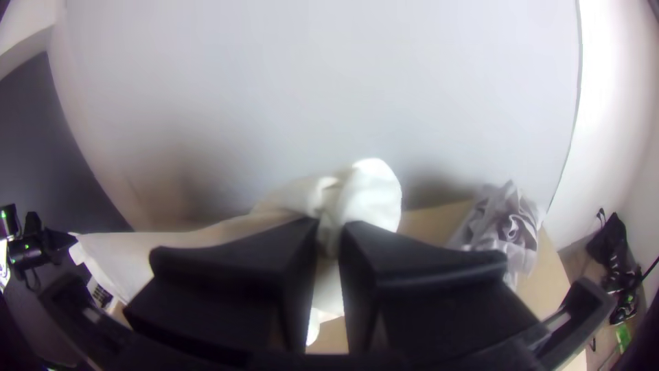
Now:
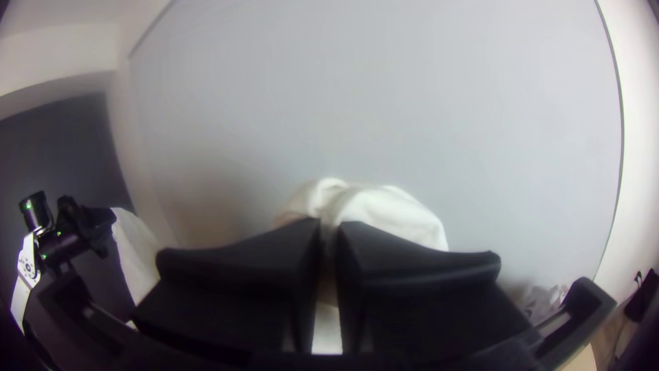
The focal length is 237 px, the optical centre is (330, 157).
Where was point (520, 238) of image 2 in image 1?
[464, 129]
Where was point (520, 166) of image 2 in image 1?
[456, 46]
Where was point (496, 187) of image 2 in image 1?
[429, 65]
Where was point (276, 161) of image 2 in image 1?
[196, 56]
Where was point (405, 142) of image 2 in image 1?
[321, 16]
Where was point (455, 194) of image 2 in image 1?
[381, 70]
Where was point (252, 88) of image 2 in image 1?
out of view
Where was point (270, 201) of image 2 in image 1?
[194, 100]
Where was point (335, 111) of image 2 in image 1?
out of view
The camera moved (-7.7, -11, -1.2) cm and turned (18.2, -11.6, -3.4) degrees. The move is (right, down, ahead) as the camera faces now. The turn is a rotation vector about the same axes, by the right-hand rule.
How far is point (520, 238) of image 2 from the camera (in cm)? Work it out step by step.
Match in image 1: (464, 129)
Lens distortion: too large to triangulate
Depth: about 44.8 cm
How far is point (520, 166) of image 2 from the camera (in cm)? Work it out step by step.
Match in image 1: (456, 46)
Lens distortion: too large to triangulate
Depth: about 41.7 cm
